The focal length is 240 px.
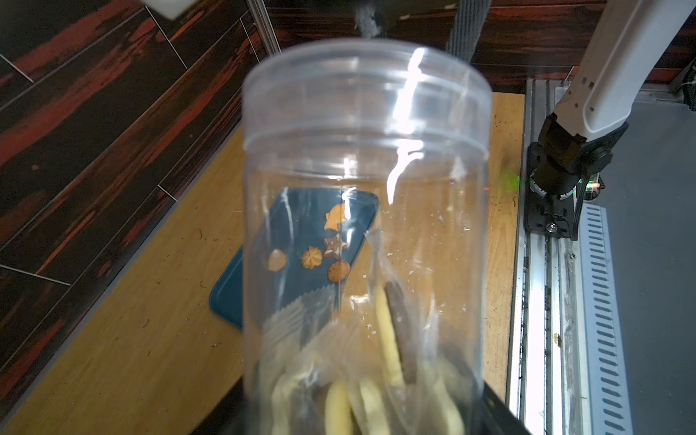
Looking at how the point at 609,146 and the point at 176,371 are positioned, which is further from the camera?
the point at 176,371

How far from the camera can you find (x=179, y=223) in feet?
1.745

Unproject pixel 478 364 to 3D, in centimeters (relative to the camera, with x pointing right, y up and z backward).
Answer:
(15.9, -17.7, -31.8)

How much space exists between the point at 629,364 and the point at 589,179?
25.1 centimetres

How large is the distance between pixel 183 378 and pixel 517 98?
2.791 ft

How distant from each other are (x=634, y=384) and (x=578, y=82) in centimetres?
35.4

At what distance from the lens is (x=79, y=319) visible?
1.493 ft

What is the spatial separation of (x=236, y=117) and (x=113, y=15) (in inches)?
11.70

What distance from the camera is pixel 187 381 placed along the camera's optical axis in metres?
0.375

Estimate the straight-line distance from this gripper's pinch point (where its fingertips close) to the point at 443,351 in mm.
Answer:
268

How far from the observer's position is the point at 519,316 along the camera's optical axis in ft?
1.173

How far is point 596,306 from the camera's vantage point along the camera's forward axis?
0.346 meters

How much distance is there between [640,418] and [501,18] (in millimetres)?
680

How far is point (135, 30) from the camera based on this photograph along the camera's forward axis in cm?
44.7

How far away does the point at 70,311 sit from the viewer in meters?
0.440

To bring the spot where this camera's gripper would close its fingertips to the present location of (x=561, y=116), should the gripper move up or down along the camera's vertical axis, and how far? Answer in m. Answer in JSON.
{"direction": "up", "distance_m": 0.180}

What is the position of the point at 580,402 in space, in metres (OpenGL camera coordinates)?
(0.276, -0.212, -0.300)

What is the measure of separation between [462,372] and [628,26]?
0.344 metres

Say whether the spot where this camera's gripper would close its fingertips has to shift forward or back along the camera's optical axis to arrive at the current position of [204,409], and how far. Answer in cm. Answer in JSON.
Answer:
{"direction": "forward", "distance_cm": 25.8}

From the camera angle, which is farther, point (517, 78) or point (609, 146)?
point (517, 78)

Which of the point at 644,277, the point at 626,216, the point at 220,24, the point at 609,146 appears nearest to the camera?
the point at 609,146

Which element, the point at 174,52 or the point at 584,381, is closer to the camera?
the point at 584,381

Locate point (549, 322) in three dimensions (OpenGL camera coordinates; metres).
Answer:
(0.277, -0.138, -0.350)

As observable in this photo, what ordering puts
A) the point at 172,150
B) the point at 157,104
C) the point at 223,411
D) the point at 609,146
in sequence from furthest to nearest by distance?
1. the point at 172,150
2. the point at 157,104
3. the point at 609,146
4. the point at 223,411

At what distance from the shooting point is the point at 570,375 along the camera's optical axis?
0.314 meters

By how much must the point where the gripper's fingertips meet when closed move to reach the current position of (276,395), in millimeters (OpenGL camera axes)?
(-16, 17, 46)

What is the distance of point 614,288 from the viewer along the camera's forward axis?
355 millimetres
